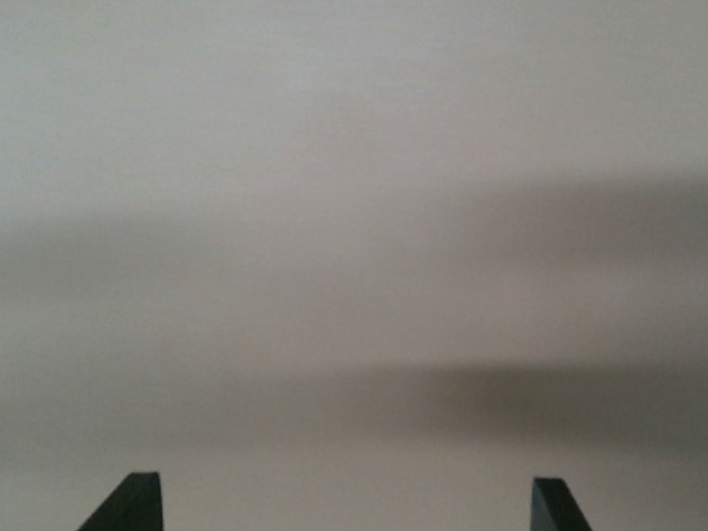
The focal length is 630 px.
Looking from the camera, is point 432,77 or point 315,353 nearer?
point 432,77

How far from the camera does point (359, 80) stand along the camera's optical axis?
24.7cm

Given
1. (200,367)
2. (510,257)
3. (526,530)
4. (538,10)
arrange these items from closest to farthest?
(538,10)
(510,257)
(526,530)
(200,367)

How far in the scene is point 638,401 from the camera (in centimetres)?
24.8

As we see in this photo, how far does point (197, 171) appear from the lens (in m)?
0.274

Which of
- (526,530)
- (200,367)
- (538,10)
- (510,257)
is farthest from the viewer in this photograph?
(200,367)

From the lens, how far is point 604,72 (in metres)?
0.224

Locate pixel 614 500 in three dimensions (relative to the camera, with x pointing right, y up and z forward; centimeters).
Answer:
(11.1, -10.0, 26.0)

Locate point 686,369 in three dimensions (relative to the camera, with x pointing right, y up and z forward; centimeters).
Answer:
(13.2, -4.1, 24.0)

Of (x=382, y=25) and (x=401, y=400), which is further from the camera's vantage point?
(x=401, y=400)

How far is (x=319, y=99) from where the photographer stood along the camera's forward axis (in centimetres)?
25.3

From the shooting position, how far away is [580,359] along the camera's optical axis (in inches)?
9.85

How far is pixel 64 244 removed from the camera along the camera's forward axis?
0.981ft

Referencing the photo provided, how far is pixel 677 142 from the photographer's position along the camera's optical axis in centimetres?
22.3

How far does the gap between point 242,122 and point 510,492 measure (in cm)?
19.6

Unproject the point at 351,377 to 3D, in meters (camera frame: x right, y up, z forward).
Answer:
(-0.001, -0.049, 0.278)

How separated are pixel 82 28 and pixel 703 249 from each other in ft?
0.880

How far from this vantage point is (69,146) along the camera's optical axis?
287 mm

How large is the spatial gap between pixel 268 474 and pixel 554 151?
0.641 ft

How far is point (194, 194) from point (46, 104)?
78mm

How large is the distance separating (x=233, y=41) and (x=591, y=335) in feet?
0.614

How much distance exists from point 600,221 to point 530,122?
47 millimetres

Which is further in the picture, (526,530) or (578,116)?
(526,530)
